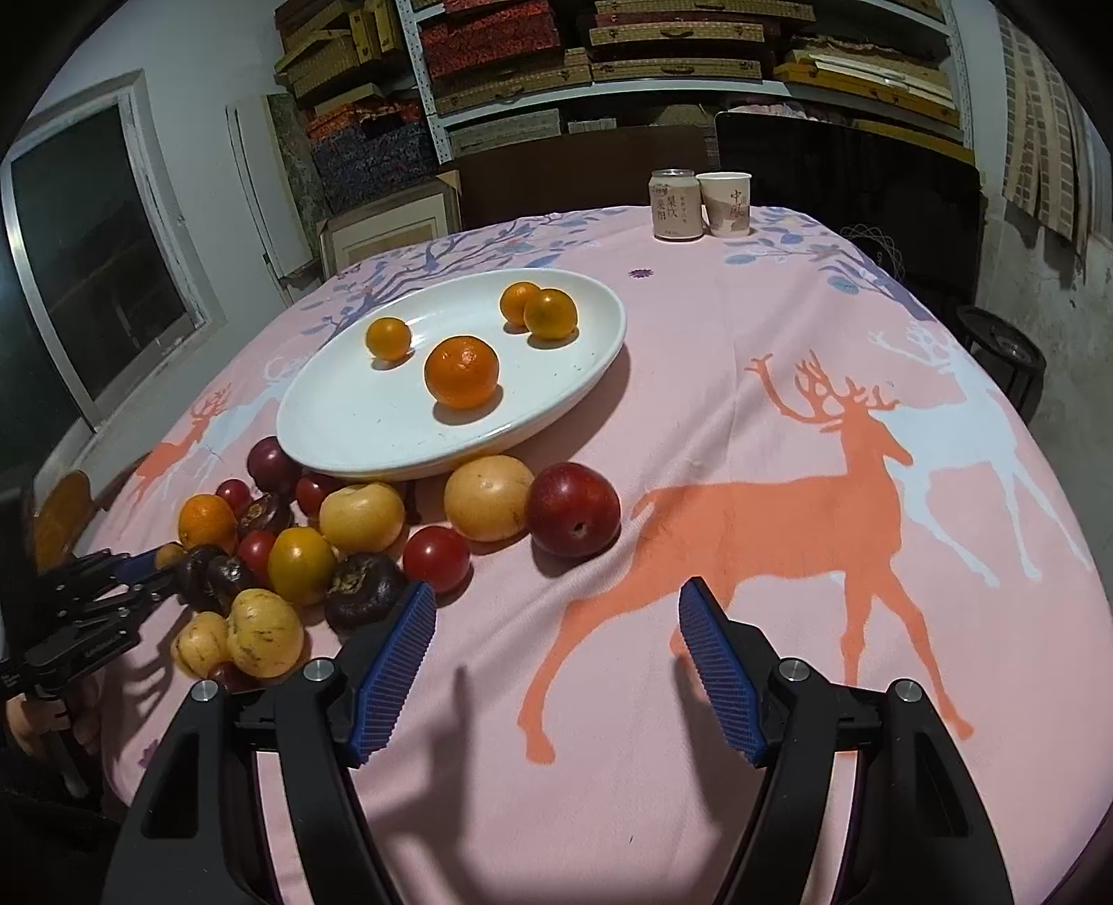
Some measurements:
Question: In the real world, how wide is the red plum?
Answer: Close to 40 millimeters.

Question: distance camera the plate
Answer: 267 millimeters, roughly.

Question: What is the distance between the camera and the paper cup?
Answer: I'd estimate 419 millimeters.

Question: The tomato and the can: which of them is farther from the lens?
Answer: The can, by depth.

